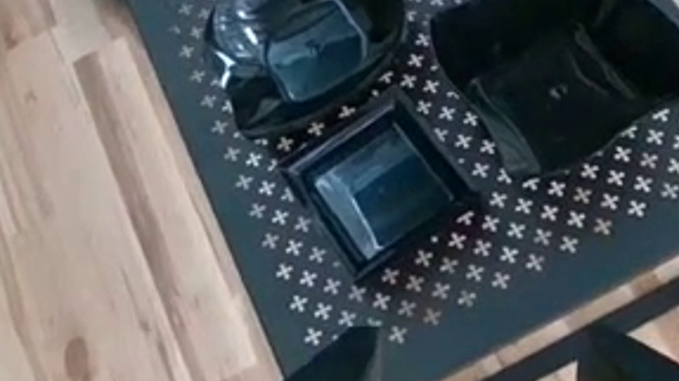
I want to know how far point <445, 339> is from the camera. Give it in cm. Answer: 30.6 cm.
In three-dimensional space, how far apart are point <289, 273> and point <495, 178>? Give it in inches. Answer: 3.8 in.
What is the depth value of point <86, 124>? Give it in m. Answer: 0.583 m.
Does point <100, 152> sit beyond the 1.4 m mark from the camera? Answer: Nope.
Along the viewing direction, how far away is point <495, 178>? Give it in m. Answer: 0.327 m.
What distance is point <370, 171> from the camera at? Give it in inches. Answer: 13.0 in.
